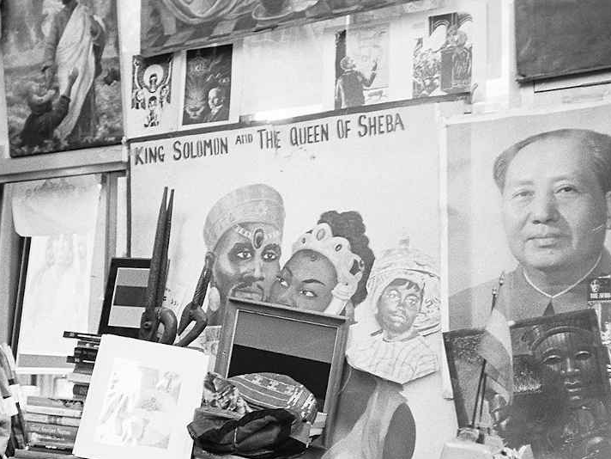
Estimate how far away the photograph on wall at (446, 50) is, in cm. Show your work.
Edges: (442, 14), (442, 94)
Real size ~ 25.7 cm
Apparent size = 94 - 14 = 80 px
Focal length ~ 680 px
Depth = focal length * real size / apparent size = 680 * 25.7 / 80 = 218.4 cm
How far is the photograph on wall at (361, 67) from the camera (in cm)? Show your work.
Edges: (361, 27), (361, 106)
Real size ~ 26.3 cm
Apparent size = 106 - 27 = 79 px
Depth = focal length * real size / apparent size = 680 * 26.3 / 79 = 226.4 cm
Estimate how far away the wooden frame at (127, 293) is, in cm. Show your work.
Edges: (132, 257), (118, 335)
Real size ~ 28.4 cm
Apparent size = sqrt((132 - 118)**2 + (335 - 257)**2) = 79 px
Depth = focal length * real size / apparent size = 680 * 28.4 / 79 = 244.5 cm
